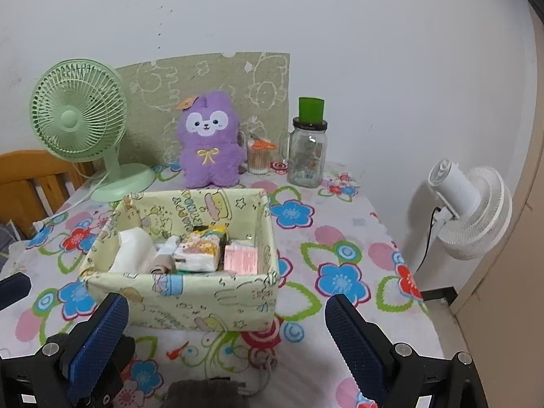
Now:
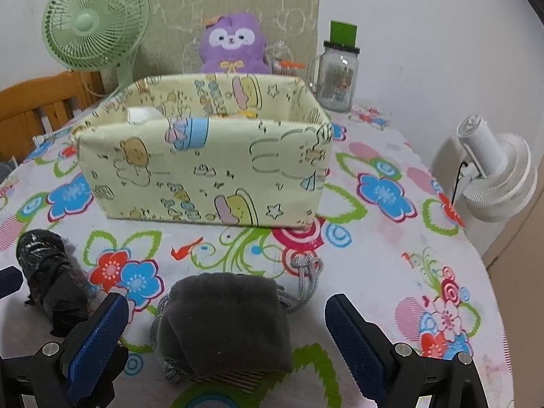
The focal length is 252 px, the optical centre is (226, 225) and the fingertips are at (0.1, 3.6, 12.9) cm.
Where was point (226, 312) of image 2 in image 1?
[205, 405]
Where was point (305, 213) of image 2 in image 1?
[263, 324]
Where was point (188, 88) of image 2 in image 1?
[167, 203]
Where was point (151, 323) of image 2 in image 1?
[158, 406]
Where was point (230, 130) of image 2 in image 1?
[199, 286]
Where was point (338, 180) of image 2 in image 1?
[299, 276]
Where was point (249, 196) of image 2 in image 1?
[219, 317]
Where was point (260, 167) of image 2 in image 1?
[224, 302]
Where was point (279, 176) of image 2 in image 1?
[239, 306]
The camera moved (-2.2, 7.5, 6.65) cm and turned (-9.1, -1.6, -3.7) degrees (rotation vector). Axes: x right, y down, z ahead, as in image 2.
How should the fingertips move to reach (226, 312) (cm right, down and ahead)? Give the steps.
Same point in image 1: (205, 405)
Lens distortion: too large to triangulate
Depth: about 12.7 cm
Right of the camera: about 0.0 cm
Down from the camera: about 4.6 cm
From the fingertips = (right, down, depth) - fingertips = (0.0, 4.6, 12.7) - (0.1, 3.6, 12.9) = (-0.1, 1.0, -0.2) cm
Would the fingertips close on that exact spot? yes
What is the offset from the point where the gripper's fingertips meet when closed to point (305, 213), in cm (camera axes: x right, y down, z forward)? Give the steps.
Same point in image 1: (263, 324)
Lens distortion: too large to triangulate
Depth: about 19.3 cm
Right of the camera: about 6.3 cm
Down from the camera: about -1.0 cm
From the fingertips = (right, down, depth) - fingertips = (6.3, -1.0, 19.3) - (0.1, 3.6, 12.9) = (6.2, -4.6, 6.4) cm
Would the fingertips close on that exact spot? no
